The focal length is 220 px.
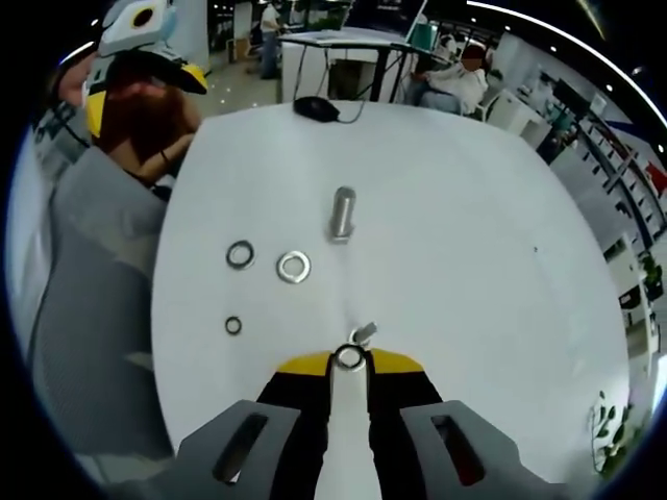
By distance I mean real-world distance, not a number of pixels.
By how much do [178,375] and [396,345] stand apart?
226 mm

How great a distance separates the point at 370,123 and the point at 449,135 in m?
0.20

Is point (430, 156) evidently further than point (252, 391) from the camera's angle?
Yes

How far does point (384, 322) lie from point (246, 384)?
0.481ft

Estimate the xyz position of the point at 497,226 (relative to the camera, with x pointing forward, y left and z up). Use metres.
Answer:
(0.300, -0.259, 0.045)

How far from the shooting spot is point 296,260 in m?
0.23

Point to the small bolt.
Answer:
(365,333)

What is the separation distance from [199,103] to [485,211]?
11.442ft

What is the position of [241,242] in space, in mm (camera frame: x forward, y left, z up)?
(235, 114, 13)

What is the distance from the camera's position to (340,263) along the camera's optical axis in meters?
0.24

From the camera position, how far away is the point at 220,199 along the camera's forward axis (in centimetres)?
26.5

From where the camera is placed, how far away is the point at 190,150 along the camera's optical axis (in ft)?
1.06

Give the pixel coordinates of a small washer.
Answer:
(349, 357)

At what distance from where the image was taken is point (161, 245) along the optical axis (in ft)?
0.72

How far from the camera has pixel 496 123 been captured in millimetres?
1859

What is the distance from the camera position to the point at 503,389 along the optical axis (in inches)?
6.85

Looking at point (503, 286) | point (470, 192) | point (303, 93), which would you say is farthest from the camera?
point (303, 93)

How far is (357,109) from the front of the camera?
1.436 feet

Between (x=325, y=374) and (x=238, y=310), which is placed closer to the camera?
(x=325, y=374)
